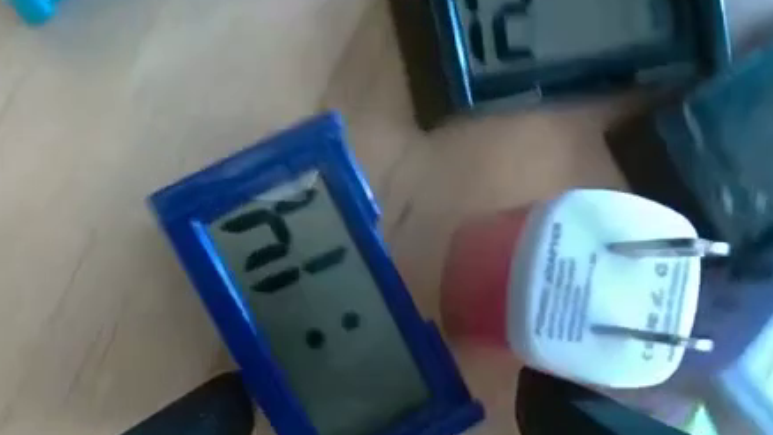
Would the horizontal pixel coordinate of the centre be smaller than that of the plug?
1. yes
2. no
1

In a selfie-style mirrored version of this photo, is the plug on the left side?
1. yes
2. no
1

